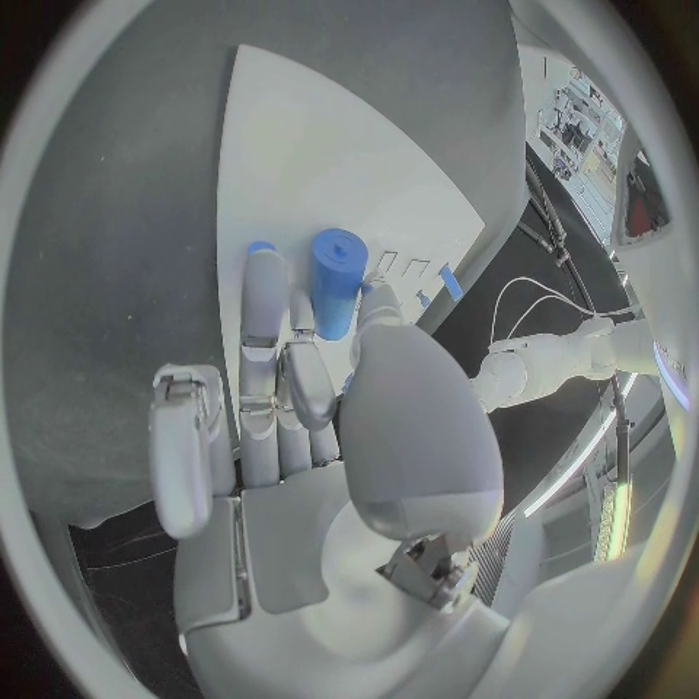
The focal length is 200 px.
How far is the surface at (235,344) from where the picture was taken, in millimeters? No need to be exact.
129 mm
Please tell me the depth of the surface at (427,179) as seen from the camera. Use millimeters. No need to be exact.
122 mm
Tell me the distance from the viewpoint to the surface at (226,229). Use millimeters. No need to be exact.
75 mm
